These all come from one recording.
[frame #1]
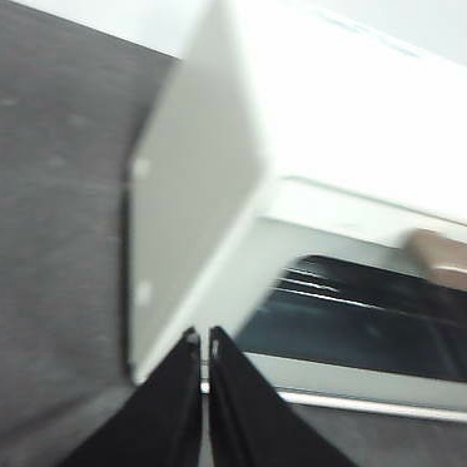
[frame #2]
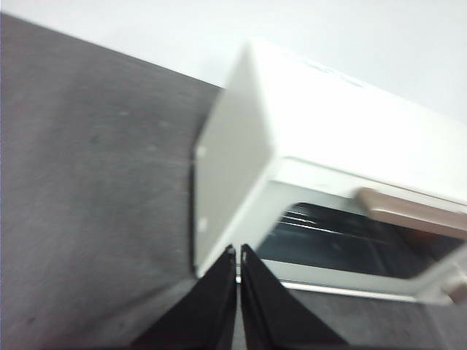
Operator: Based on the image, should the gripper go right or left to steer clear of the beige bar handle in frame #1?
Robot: Left.
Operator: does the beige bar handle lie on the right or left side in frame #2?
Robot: Right.
